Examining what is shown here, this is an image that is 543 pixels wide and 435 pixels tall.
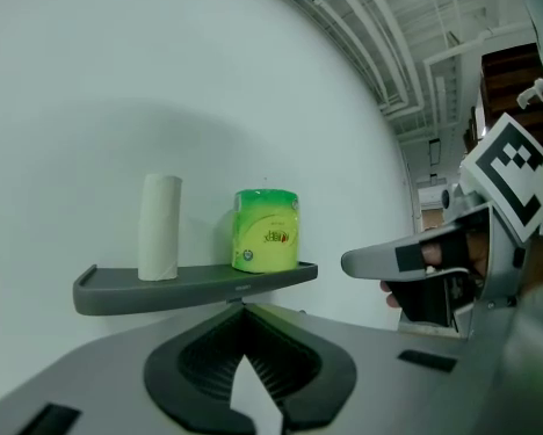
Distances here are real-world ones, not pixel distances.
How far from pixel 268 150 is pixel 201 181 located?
0.532ft

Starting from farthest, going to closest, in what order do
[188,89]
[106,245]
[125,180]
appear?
[188,89]
[125,180]
[106,245]

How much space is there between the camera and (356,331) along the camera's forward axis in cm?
7.0

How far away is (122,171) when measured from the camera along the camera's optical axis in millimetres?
165

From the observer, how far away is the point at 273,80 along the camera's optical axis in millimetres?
384

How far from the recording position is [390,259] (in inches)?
4.35

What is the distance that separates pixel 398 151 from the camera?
205.1cm

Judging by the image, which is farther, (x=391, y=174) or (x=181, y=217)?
(x=391, y=174)

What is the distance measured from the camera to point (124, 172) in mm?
167

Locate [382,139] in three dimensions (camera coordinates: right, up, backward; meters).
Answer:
(0.898, 0.616, -1.264)

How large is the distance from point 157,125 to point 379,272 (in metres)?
0.298

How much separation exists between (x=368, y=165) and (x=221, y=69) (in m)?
0.777

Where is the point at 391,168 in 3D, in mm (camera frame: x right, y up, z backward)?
(1006, 403, -1334)

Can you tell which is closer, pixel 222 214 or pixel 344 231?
pixel 222 214

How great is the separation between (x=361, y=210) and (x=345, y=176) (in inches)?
6.46

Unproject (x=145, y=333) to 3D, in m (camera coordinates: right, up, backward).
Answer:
(-0.055, -0.053, -0.057)

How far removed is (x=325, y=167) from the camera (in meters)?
0.490

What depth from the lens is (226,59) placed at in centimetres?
29.0

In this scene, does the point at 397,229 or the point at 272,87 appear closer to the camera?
the point at 272,87

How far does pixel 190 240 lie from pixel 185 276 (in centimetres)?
7.6

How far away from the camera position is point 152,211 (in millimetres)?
141

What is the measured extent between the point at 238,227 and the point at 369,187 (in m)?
0.747

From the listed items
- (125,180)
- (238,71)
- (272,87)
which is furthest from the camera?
(272,87)
